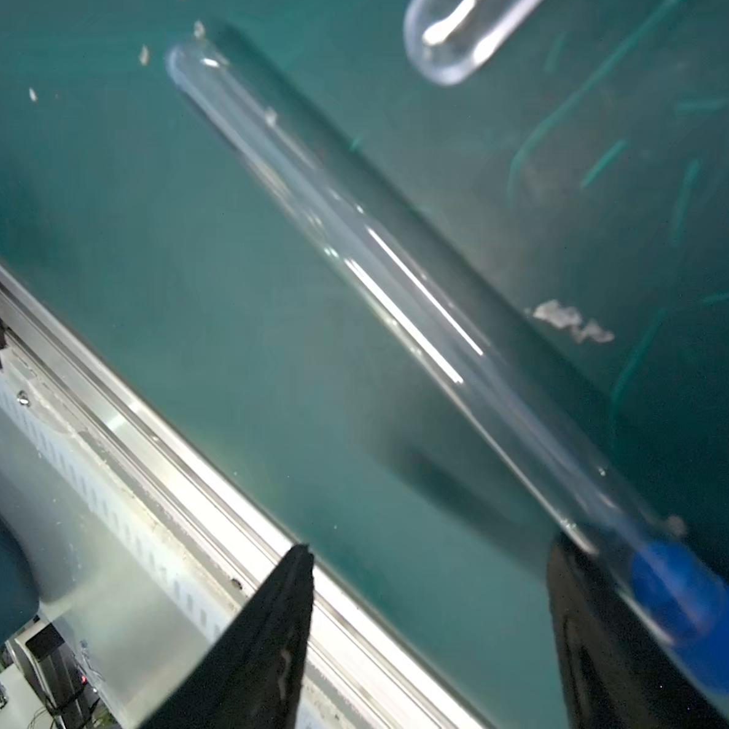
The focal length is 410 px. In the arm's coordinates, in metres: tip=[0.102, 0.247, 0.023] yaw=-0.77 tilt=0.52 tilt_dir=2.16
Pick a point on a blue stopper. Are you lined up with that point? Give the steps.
Blue stopper: at (723, 640)
Spot straight below the gripper: (459, 515)
Error right in the picture ≈ 0.057 m
Error up in the picture ≈ 0.005 m, after correcting for the viewing angle (in raw pixels, the point is below the landing spot)
Picture right, in the arm's axes = (cos(yaw), sin(yaw)) = (cos(-0.77), sin(-0.77)) = (0.718, -0.696)
Picture up, in the arm's axes = (-sin(yaw), cos(yaw)) = (0.696, 0.718)
Move = error right · picture right + error up · picture up = 0.057 · (0.718, -0.696) + 0.005 · (0.696, 0.718) = (0.044, -0.036) m
New position = tip + move = (0.102, 0.247) + (0.044, -0.036) = (0.146, 0.211) m
Distance to move = √(0.044² + (-0.036)²) = 0.057 m
Lined up (within 0.02 m)? 0.057 ≥ 0.02, so no
